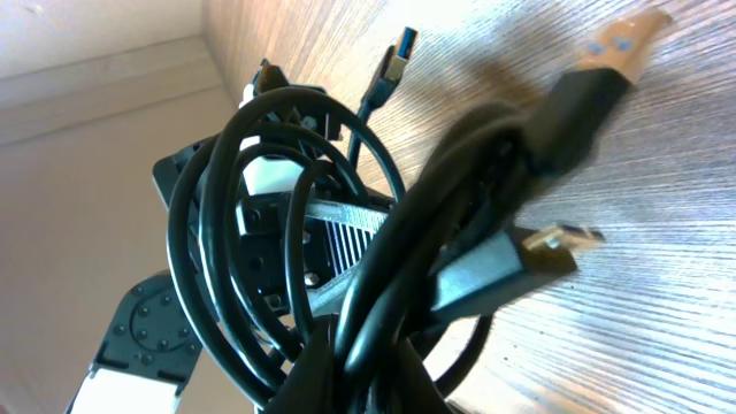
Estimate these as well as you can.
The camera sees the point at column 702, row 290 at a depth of 7.0 in.
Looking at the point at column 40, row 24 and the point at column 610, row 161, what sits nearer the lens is the point at column 610, row 161.
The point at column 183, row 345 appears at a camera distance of 9.3 in.
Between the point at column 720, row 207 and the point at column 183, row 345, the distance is 11.5 in.
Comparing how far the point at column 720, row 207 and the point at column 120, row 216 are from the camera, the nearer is the point at column 720, row 207.
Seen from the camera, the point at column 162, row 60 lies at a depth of 29.3 in.
